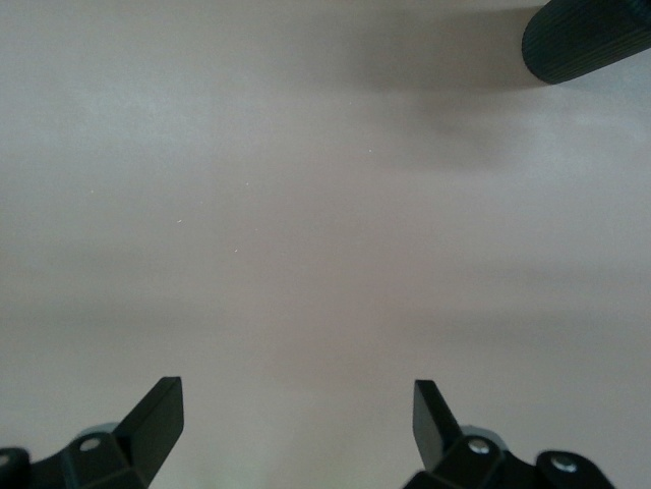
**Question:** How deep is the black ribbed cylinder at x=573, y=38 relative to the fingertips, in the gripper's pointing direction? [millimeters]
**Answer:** Something like 238 mm.

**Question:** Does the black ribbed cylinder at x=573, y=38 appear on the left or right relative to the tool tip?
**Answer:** Easy: right.

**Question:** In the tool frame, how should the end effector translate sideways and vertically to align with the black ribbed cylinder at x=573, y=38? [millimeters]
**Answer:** Move the gripper 249 mm to the right and 234 mm up.

